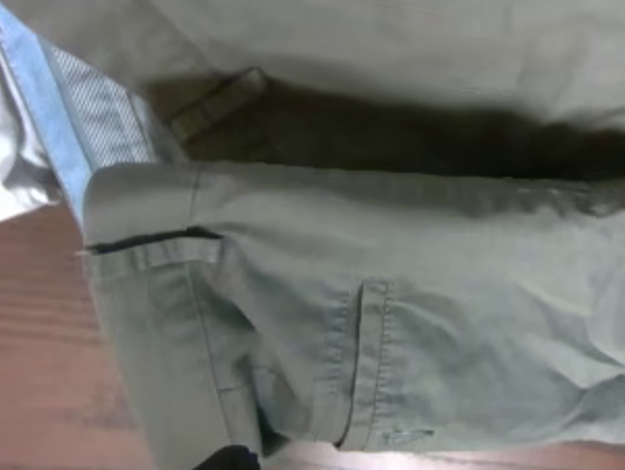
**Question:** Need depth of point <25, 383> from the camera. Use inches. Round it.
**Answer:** 14 inches

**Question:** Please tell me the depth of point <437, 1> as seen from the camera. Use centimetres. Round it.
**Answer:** 26 centimetres

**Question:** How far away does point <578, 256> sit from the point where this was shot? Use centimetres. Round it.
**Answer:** 27 centimetres

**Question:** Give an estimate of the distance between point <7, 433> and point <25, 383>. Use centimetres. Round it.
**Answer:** 3 centimetres

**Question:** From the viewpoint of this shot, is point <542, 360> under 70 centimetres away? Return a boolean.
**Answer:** true

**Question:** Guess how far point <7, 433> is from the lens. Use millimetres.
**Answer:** 367 millimetres

